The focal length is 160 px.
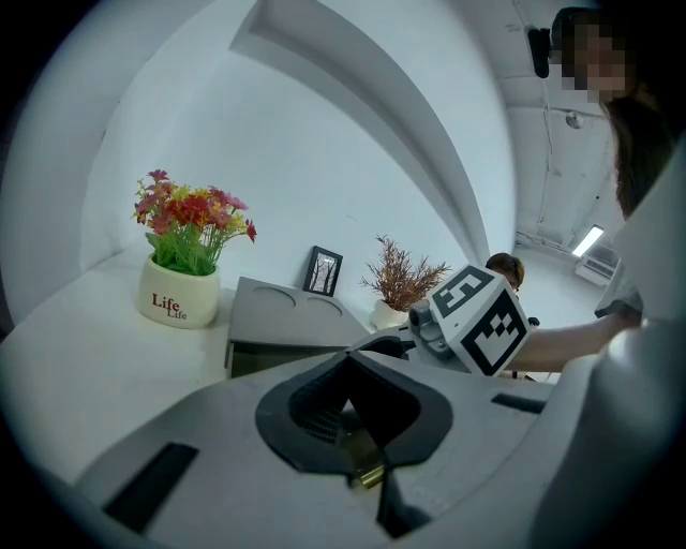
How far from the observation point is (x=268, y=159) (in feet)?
1.132

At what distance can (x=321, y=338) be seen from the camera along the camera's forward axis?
0.227 m

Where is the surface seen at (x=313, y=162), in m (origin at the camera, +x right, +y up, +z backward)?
(-0.088, 0.319, -0.408)

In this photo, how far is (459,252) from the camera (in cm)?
116.0

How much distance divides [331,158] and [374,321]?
1.686 ft

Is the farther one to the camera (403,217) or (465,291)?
(403,217)

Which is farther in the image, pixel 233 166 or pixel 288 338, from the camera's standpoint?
pixel 233 166

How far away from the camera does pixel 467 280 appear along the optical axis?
121mm

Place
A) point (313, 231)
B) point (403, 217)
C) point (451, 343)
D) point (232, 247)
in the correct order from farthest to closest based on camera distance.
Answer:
point (403, 217), point (313, 231), point (232, 247), point (451, 343)

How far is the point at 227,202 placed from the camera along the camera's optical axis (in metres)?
0.162

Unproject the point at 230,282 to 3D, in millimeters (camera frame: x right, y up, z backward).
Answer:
(-281, -23, -354)

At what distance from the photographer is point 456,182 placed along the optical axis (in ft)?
2.224

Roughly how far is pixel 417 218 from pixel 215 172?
2.614 ft

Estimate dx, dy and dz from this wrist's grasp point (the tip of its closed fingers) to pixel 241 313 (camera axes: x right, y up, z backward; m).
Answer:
(-0.146, -0.001, -0.083)

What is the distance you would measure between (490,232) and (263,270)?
161.3cm

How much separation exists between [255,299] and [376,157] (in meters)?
0.588

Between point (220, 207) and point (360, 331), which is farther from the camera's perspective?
point (360, 331)

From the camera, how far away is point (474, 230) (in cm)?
105.0

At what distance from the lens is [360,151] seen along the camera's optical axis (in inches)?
18.29

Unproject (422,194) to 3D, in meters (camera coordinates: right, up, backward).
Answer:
(0.379, 0.381, -0.693)

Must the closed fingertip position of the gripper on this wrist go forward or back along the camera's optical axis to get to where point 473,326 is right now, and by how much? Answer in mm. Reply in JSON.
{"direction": "back", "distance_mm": 24}

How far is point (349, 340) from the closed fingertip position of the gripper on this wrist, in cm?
15.6

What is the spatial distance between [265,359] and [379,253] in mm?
577

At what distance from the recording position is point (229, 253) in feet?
1.232

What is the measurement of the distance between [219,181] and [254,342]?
0.390 m

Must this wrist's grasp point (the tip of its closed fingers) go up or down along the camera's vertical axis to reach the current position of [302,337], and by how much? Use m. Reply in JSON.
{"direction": "down", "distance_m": 0.035}

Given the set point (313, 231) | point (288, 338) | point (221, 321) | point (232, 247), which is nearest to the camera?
point (288, 338)
